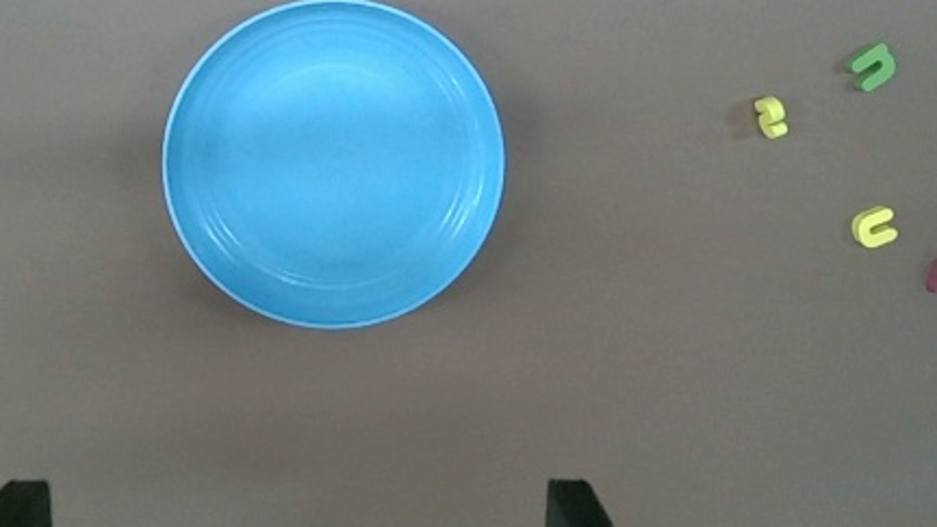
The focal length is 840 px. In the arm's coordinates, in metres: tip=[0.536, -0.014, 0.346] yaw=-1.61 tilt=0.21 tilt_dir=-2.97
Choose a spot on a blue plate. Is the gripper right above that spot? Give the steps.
Blue plate: pixel (335, 155)
Spot straight below the gripper: (309, 118)
Error right in the image ≈ 0.015 m
Error up in the image ≈ -0.022 m
Image right, in the arm's axes = (cos(yaw), sin(yaw)) = (cos(-1.61), sin(-1.61)) = (-0.039, -0.999)
Image up, in the arm's axes = (-sin(yaw), cos(yaw)) = (0.999, -0.039)
Move = error right × image right + error up × image up = 0.015 × (-0.039, -0.999) + (-0.022) × (0.999, -0.039) = (-0.023, -0.014) m
Goal = tip + move = (0.536, -0.014) + (-0.023, -0.014) = (0.513, -0.028) m
Length of the move = √((-0.023)² + (-0.014)²) = 0.027 m
Lined up (within 0.02 m)? 0.027 ≥ 0.02, so no
